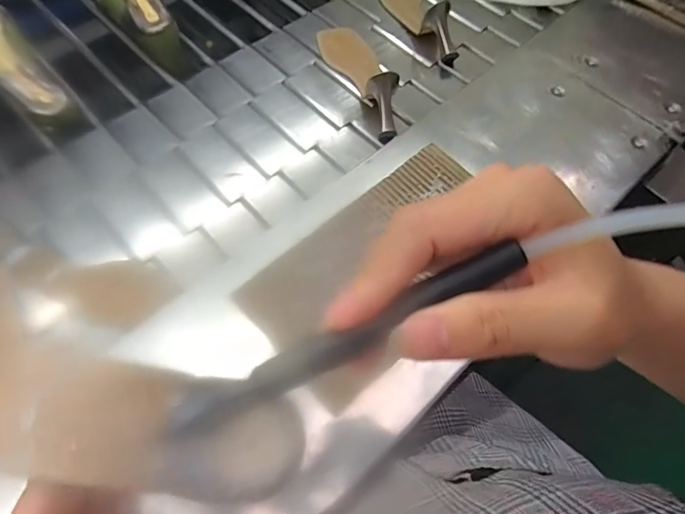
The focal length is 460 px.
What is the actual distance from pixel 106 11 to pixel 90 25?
0.18m

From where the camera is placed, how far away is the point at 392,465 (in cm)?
42.3

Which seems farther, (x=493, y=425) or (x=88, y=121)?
(x=88, y=121)

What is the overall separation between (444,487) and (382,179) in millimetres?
338

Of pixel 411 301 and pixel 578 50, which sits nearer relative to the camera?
pixel 411 301

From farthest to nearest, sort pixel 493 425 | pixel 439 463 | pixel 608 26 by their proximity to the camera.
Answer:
pixel 608 26 > pixel 493 425 > pixel 439 463

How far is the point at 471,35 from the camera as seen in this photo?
2.550 ft

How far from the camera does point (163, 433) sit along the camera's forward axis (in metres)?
0.17

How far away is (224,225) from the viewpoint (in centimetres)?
56.7

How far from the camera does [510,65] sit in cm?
68.4

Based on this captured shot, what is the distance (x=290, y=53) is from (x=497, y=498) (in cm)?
67.2

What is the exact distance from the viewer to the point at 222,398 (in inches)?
6.95

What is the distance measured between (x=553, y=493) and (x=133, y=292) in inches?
17.48

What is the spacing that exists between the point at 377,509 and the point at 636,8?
83.3 centimetres

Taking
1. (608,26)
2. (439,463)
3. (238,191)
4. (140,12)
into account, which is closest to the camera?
(439,463)

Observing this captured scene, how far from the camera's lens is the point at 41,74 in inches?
24.50

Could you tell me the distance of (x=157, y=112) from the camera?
649 mm

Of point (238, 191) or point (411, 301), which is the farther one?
point (238, 191)

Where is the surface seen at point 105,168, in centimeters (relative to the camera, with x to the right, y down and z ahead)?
(-31.9, -11.9, 60.9)

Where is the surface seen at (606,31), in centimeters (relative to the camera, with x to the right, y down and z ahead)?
(42.3, -36.3, 75.4)

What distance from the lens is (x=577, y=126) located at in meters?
0.61

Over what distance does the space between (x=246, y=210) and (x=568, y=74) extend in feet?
1.62

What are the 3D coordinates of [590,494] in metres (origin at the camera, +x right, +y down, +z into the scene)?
(0.124, 0.119, 0.236)
